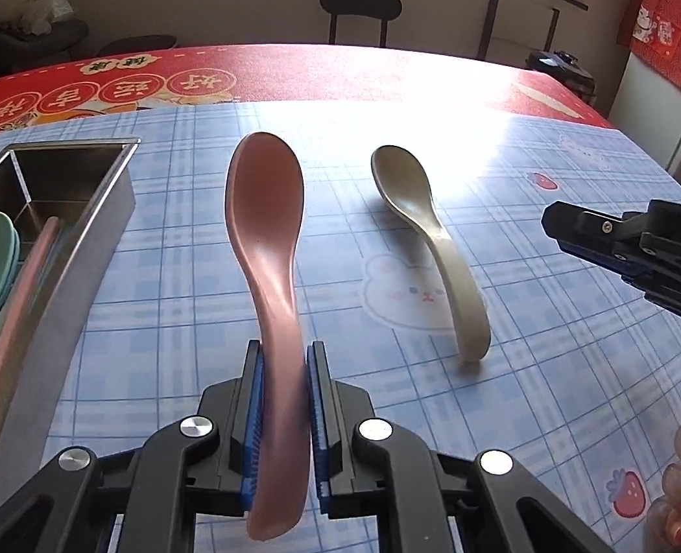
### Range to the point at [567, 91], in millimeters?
It's about 555 mm away.

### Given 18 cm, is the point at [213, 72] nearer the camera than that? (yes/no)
no

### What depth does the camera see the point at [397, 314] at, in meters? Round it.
The depth is 0.18 m.

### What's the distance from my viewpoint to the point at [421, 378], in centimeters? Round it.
I'd say 16 cm.

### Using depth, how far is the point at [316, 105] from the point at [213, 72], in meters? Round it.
approx 0.14 m

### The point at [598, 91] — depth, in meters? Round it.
The point at [598, 91] sits about 1.54 m away.

